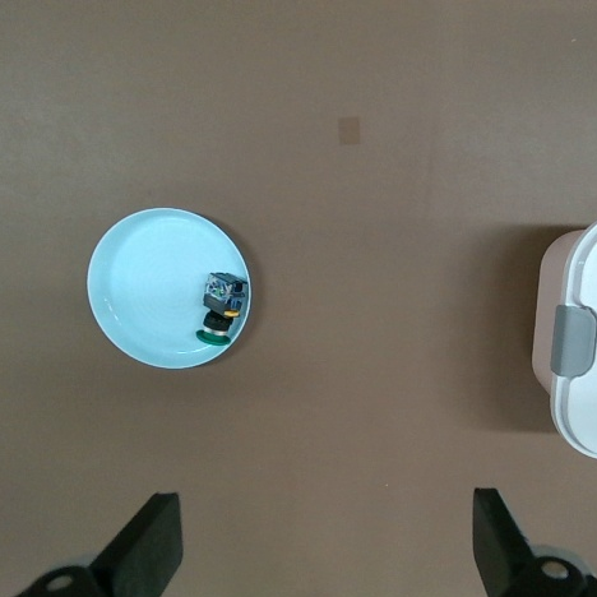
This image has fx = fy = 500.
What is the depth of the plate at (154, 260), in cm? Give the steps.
True size ≈ 18.4 cm
Edge pixels: (169, 208), (169, 368)
Apparent size = 368 - 208 = 160 px
Depth = focal length × true size / apparent size = 500 × 18.4 / 160 = 57.5 cm
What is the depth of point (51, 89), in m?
0.53
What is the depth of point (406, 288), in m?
0.58
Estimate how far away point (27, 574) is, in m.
0.65
